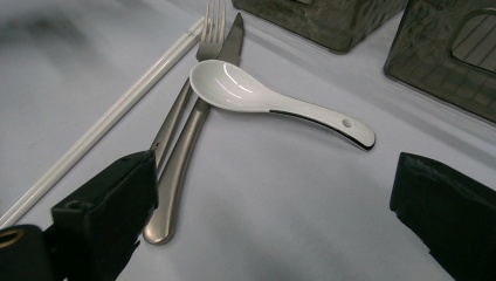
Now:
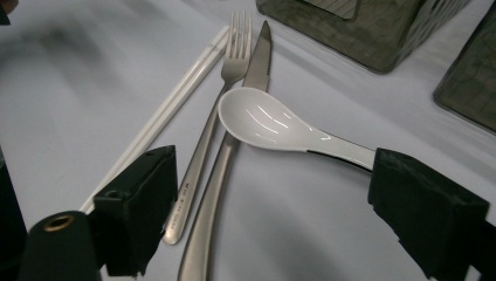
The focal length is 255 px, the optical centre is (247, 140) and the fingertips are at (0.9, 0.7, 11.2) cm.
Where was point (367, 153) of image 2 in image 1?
[325, 112]
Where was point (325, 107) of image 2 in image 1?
[289, 79]
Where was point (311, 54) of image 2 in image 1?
[279, 40]
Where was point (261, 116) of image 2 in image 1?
[229, 84]
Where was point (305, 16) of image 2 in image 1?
[274, 8]
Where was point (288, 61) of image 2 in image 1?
[258, 45]
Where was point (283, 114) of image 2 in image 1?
[250, 82]
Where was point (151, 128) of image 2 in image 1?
[126, 100]
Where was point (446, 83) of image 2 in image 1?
[392, 59]
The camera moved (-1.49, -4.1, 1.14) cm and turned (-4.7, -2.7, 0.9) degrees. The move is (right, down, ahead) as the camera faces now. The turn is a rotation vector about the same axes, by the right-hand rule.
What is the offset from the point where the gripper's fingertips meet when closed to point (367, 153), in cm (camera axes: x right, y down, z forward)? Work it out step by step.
Same point in image 1: (325, 112)
Lens distortion: small
Without the rotation = (325, 112) rotated by (4.7, 2.7, -0.9) degrees = (339, 89)
Disparity in y = 89 - 153 = -64 px
Pixels from centre = 89 - 140 = -51 px
Depth = (focal length · move down - pixels from centre · move ahead) / disparity = (255 · (-4.1) - (-51) · 1.14) / (-64) = (-1045.5 - (-58.14)) / (-64) = -987.36 / (-64) = 15.4 cm
Right of the camera = (x - centre x) · depth / focal length = (367 - 247) · 15.4 / 255 = 7.2 cm
Down from the camera = (y - centre y) · depth / focal length = (153 - 140) · 15.4 / 255 = 0.8 cm
Offset = (right, down, depth) - fingertips = (7.2, 0.8, 15.4) - (0.9, 0.7, 11.2) = (6.3, 0.1, 4.2) cm
Between the fingers? no
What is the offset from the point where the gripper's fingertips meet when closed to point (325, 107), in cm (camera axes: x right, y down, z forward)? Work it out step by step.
Same point in image 1: (289, 79)
Lens distortion: small
Without the rotation = (289, 79) rotated by (4.7, 2.7, -0.9) degrees = (301, 55)
Disparity in y = 55 - 107 = -52 px
Pixels from centre = 55 - 140 = -85 px
Depth = (focal length · move down - pixels from centre · move ahead) / disparity = (255 · (-4.1) - (-85) · 1.14) / (-52) = (-1045.5 - (-96.9)) / (-52) = -948.6 / (-52) = 18.2 cm
Right of the camera = (x - centre x) · depth / focal length = (325 - 247) · 18.2 / 255 = 5.6 cm
Down from the camera = (y - centre y) · depth / focal length = (107 - 140) · 18.2 / 255 = -2.4 cm
Offset = (right, down, depth) - fingertips = (5.6, -2.4, 18.2) - (0.9, 0.7, 11.2) = (4.7, -3.1, 7.0) cm
Between the fingers? no
